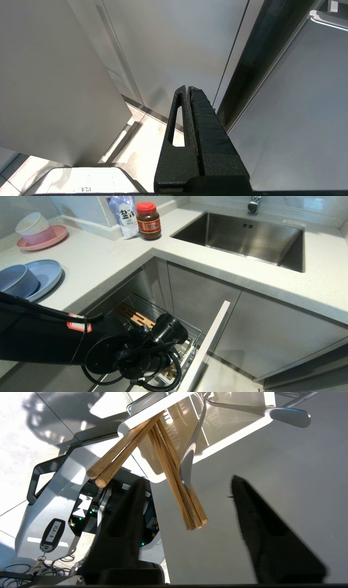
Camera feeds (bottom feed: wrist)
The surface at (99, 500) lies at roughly 68 centimeters from the camera.
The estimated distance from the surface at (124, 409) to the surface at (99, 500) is 38 centimeters.
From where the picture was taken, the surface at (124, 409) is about 72 centimeters away.
